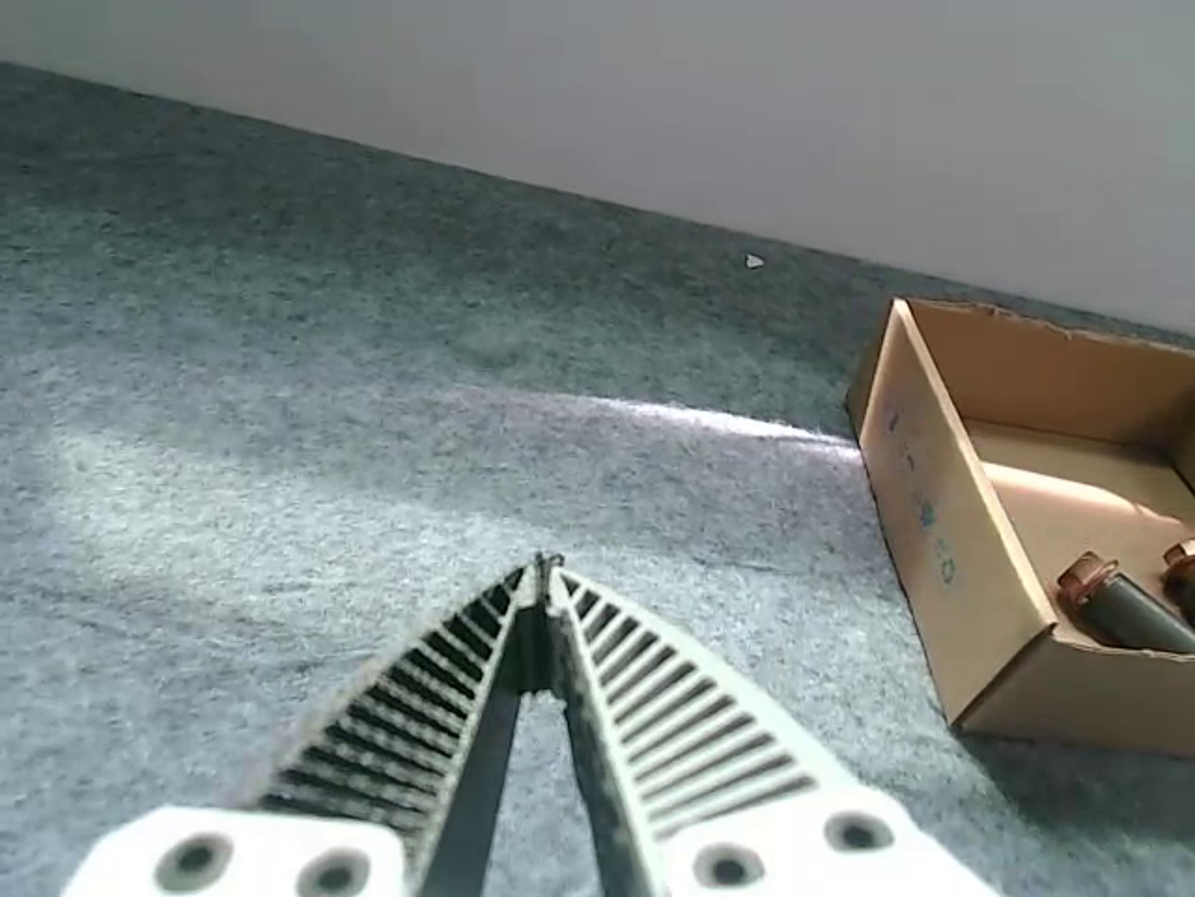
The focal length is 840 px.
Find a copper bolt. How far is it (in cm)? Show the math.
Location: (1089, 570)
Edges: (1062, 598), (1103, 559)
Apparent span = √((1103 - 1062)² + (598 - 559)²) = 57 px
Actual span ≈ 1.8 cm
Distance from the camera = focal length · actual span / apparent span = 840 · 1.8 / 57 = 26.5 cm
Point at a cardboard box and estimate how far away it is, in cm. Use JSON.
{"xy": [1027, 443], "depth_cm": 35.0}
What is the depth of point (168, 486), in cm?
25.4
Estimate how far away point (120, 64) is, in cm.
42.9
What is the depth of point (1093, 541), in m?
0.31
